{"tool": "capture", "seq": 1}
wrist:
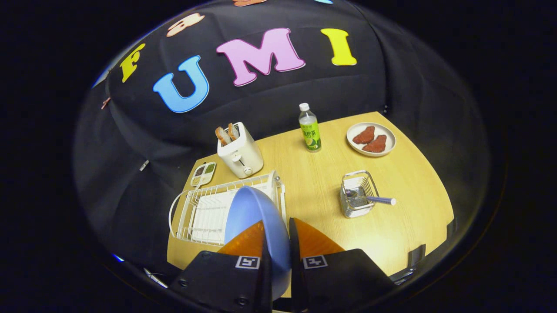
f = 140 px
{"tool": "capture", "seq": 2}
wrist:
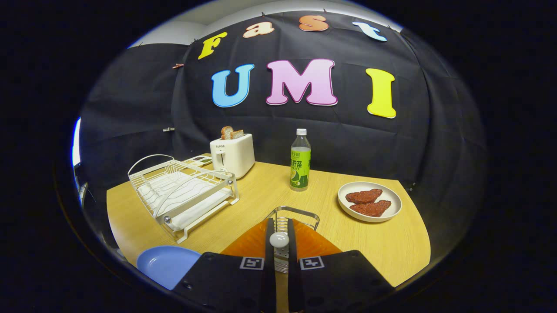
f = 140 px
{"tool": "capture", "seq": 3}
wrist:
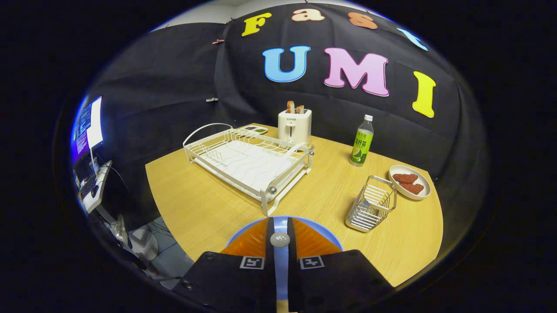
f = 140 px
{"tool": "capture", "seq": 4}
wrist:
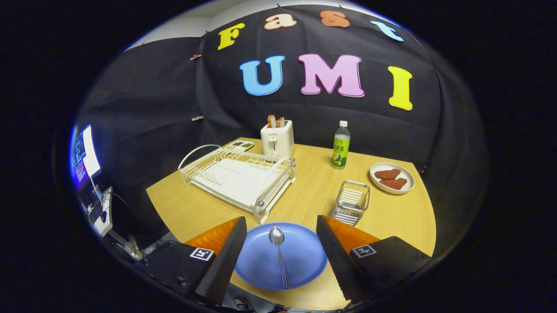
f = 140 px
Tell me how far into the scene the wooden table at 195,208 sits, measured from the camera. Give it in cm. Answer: roughly 37.3 cm
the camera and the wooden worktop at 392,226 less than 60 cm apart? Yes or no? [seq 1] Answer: yes
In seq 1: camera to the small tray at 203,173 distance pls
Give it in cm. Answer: roughly 64.5 cm
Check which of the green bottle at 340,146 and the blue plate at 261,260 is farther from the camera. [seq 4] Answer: the green bottle
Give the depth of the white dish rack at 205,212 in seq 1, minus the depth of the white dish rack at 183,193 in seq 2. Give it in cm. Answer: 9.7 cm
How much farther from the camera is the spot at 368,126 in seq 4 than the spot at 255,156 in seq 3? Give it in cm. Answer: 14.6 cm
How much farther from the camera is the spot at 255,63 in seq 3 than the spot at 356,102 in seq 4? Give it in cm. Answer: 9.4 cm
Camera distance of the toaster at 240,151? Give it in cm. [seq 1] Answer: roughly 47.5 cm
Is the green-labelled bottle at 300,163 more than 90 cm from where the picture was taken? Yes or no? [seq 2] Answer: no
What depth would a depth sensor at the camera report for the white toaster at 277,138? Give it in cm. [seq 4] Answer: roughly 57.4 cm
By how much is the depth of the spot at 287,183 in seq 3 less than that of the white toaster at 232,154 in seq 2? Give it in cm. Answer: 10.3 cm
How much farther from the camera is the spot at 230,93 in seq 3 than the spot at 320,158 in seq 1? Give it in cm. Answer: 40.5 cm
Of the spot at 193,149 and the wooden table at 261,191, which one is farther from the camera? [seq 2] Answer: the spot at 193,149
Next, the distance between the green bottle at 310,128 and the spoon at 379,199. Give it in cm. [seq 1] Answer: roughly 33.5 cm
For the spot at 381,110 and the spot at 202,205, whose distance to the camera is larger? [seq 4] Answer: the spot at 381,110
